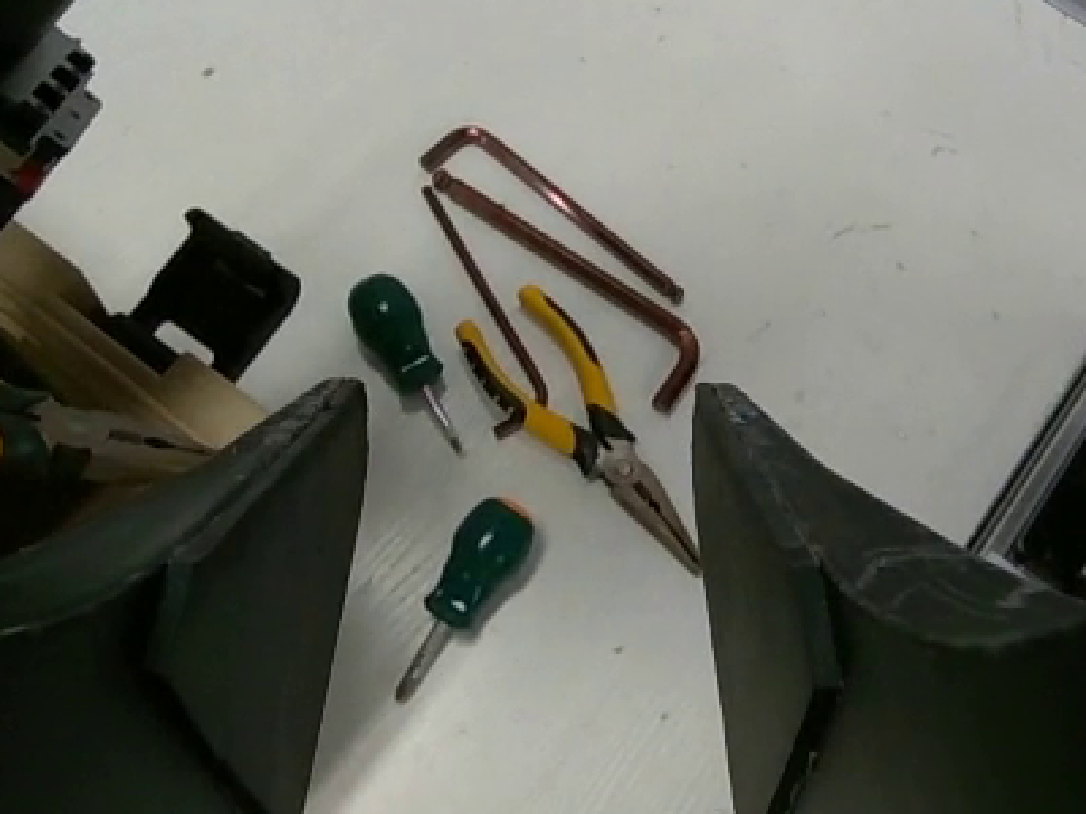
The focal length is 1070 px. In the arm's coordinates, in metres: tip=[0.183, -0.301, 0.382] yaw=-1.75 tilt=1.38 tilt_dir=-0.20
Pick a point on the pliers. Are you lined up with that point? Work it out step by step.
Pliers: at (604, 451)
Spot straight below the gripper: (471, 717)
Gap right in the image ≈ 0.059 m
Gap up in the image ≈ 0.119 m
Image right, in the arm's axes = (cos(yaw), sin(yaw)) = (cos(-1.75), sin(-1.75)) = (-0.178, -0.984)
Image up, in the arm's axes = (-sin(yaw), cos(yaw)) = (0.984, -0.178)
Move = gap right × image right + gap up × image up = 0.059 × (-0.178, -0.984) + 0.119 × (0.984, -0.178) = (0.107, -0.079) m
Goal = tip + move = (0.183, -0.301) + (0.107, -0.079) = (0.290, -0.380) m
Distance to move = √(0.107² + (-0.079)²) = 0.133 m
Lined up (within 0.02 m)? 0.133 ≥ 0.02, so no
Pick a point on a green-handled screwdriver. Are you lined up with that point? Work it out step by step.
Green-handled screwdriver: at (386, 321)
Spot straight below the gripper: (471, 717)
Gap right in the image ≈ -0.049 m
Gap up in the image ≈ 0.176 m
Image right, in the arm's axes = (cos(yaw), sin(yaw)) = (cos(-1.75), sin(-1.75)) = (-0.178, -0.984)
Image up, in the arm's axes = (-sin(yaw), cos(yaw)) = (0.984, -0.178)
Move = gap right × image right + gap up × image up = -0.049 × (-0.178, -0.984) + 0.176 × (0.984, -0.178) = (0.182, 0.017) m
Goal = tip + move = (0.183, -0.301) + (0.182, 0.017) = (0.365, -0.284) m
Distance to move = √(0.182² + 0.017²) = 0.183 m
Lined up (within 0.02 m)? 0.183 ≥ 0.02, so no
